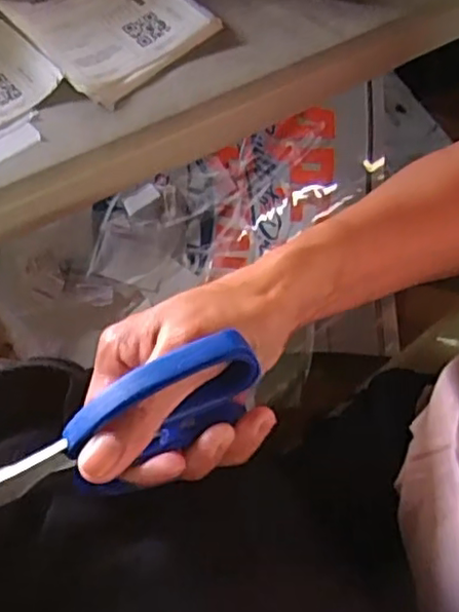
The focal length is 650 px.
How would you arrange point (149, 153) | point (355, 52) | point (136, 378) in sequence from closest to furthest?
point (136, 378) < point (149, 153) < point (355, 52)

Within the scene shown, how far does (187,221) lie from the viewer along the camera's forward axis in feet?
2.051

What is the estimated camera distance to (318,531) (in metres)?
0.444

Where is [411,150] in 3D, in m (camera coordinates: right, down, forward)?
(0.341, -0.293, 1.195)

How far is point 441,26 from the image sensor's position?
0.443m

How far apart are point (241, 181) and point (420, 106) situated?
0.666 metres

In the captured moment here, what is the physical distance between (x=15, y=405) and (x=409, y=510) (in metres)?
0.263

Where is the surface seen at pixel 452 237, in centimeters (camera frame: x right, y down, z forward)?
(12.6, -4.0, 37.0)

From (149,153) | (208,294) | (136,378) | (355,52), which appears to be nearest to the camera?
(136,378)

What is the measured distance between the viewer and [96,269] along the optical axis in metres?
0.625

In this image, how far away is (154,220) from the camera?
626mm

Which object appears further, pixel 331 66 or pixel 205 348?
pixel 331 66

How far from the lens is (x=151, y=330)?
268 millimetres

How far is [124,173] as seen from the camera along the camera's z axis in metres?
0.373

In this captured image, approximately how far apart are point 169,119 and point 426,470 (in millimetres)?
262

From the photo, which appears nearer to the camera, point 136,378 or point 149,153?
point 136,378

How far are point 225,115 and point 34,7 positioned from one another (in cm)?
15.0

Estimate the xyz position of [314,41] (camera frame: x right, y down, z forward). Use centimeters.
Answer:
(5.6, -17.4, 40.8)

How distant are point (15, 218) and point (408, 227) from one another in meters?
0.214

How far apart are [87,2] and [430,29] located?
0.790 ft

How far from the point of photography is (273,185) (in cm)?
61.9

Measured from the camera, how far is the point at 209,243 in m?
0.618

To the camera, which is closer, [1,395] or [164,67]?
[1,395]
